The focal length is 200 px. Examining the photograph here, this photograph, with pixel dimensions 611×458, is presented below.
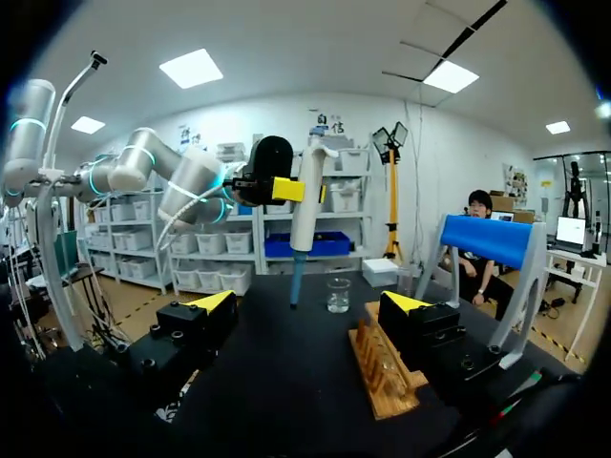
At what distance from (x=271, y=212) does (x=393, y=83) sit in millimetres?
2272

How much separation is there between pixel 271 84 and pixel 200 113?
3.810 ft

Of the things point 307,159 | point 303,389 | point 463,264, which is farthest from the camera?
point 463,264

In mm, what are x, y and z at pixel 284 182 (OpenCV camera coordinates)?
(-28, -45, 223)

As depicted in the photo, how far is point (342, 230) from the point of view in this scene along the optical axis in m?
2.541

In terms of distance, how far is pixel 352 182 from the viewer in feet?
6.066

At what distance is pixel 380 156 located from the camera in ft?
7.471

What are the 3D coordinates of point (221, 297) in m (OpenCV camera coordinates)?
(-0.045, 0.038, 0.090)

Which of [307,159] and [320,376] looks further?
[320,376]

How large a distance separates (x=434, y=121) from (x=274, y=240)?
297.9cm

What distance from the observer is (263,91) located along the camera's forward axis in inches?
89.72

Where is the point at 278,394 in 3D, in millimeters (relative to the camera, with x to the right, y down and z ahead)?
(-50, 278, 234)

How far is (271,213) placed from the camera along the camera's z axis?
2027 millimetres

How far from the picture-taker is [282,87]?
7.339 feet

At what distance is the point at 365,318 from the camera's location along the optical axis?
1.540 feet

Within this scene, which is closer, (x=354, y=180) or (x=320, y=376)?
(x=320, y=376)

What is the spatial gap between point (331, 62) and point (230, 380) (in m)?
2.555

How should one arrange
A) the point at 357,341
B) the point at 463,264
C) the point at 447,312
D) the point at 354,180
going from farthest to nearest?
the point at 354,180 → the point at 463,264 → the point at 357,341 → the point at 447,312

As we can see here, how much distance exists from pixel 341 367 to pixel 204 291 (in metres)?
2.194

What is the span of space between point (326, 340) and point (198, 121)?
3.111m

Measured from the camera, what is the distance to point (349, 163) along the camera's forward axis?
1972mm

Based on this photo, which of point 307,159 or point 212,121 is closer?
point 307,159

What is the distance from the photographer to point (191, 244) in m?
2.049
